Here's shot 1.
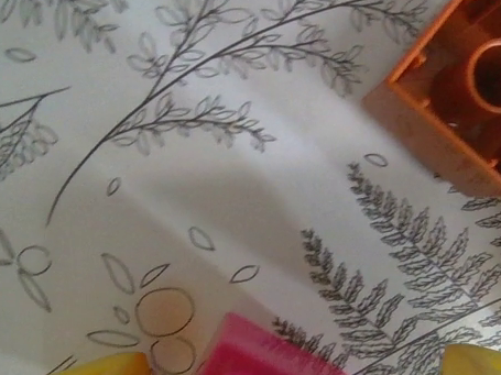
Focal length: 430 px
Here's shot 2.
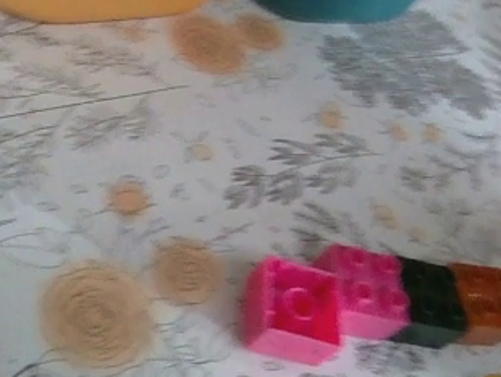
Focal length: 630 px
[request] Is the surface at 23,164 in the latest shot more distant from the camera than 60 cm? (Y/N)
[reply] N.
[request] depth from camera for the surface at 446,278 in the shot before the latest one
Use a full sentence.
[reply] In camera coordinates, the surface at 446,278 in the shot before the latest one has a depth of 9.4 cm.
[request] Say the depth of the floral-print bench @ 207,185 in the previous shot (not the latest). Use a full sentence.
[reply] Along the camera's viewing axis, the floral-print bench @ 207,185 in the previous shot (not the latest) is 9.6 cm out.
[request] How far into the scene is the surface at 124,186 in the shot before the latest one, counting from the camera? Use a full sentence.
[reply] The depth of the surface at 124,186 in the shot before the latest one is 9.6 cm.
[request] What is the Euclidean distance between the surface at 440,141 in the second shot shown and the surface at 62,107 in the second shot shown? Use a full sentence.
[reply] The surface at 62,107 in the second shot shown lies at a distance from the surface at 440,141 in the second shot shown of about 22.8 cm.
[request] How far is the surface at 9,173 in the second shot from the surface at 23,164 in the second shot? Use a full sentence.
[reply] The straight-line distance between the surface at 9,173 in the second shot and the surface at 23,164 in the second shot is 0.8 cm.
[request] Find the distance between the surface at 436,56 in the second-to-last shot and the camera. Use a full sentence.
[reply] Along the camera's viewing axis, the surface at 436,56 in the second-to-last shot is 8.8 cm out.
